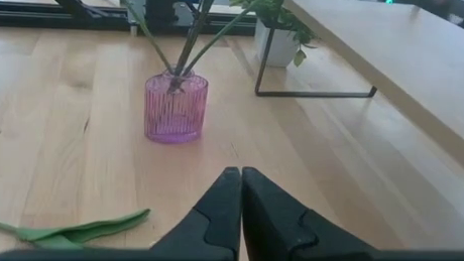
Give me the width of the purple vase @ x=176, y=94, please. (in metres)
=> 0.060 metres.
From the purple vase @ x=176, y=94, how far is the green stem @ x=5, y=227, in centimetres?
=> 18.2 centimetres.
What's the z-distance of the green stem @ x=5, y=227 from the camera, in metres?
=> 0.255 metres.
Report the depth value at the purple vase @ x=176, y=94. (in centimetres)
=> 32.4 centimetres.
